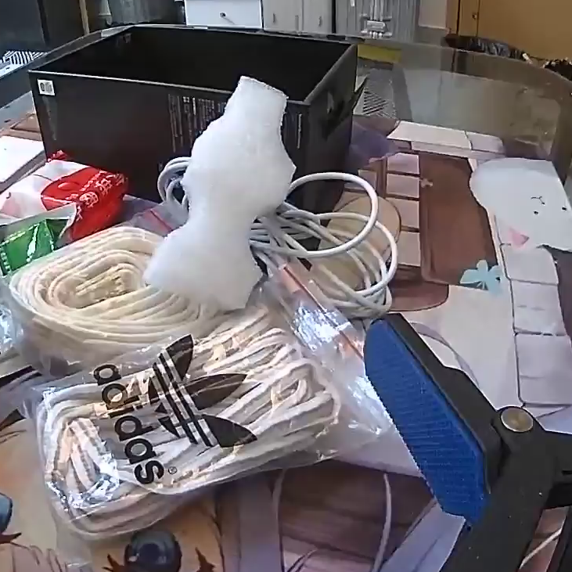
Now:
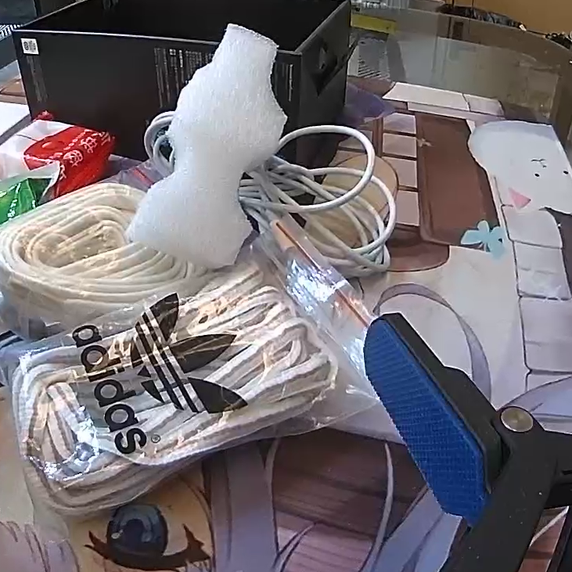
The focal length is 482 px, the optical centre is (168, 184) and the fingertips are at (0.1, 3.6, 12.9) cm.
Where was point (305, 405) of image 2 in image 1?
[310, 439]
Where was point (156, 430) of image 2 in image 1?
[173, 462]
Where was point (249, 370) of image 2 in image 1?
[258, 407]
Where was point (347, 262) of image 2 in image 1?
[351, 304]
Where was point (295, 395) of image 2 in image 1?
[301, 430]
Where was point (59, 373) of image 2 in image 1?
[80, 409]
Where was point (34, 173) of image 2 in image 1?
[52, 213]
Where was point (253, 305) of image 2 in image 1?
[262, 346]
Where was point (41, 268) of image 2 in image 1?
[63, 309]
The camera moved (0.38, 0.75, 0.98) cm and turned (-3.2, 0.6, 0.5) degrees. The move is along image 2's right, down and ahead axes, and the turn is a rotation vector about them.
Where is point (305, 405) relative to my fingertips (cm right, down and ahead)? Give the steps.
Same point in image 1: (310, 439)
Lens distortion: too large to triangulate
Depth ≈ 12.5 cm
Right of the camera ≈ 4.0 cm
Down from the camera ≈ 6.4 cm
Offset = (right, down, depth) - fingertips = (4.0, 6.4, 12.5) - (0.1, 3.6, 12.9) = (3.9, 2.8, -0.4) cm
Between the fingers? no
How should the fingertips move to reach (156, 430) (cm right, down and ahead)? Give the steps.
Same point in image 1: (173, 462)
Lens distortion: too large to triangulate
Depth ≈ 11.3 cm
Right of the camera ≈ -0.3 cm
Down from the camera ≈ 6.4 cm
Offset = (right, down, depth) - fingertips = (-0.3, 6.4, 11.3) - (0.1, 3.6, 12.9) = (-0.4, 2.8, -1.6) cm
Between the fingers? no
